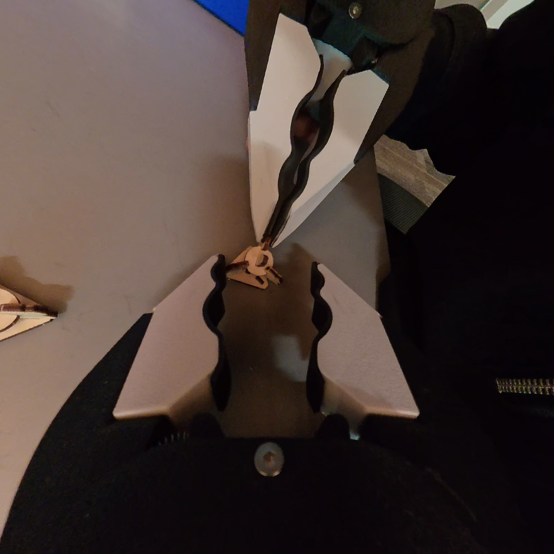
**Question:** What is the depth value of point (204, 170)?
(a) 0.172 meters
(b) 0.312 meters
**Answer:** (a)

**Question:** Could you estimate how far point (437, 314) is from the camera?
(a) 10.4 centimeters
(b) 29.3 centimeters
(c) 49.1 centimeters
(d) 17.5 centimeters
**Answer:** (d)

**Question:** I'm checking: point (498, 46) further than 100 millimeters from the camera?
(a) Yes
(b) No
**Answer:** (a)

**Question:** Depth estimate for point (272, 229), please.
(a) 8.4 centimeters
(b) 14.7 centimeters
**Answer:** (b)

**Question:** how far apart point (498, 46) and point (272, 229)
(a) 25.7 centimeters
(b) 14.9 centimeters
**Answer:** (a)

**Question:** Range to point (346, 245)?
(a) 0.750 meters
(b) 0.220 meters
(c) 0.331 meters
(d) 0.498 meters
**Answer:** (b)

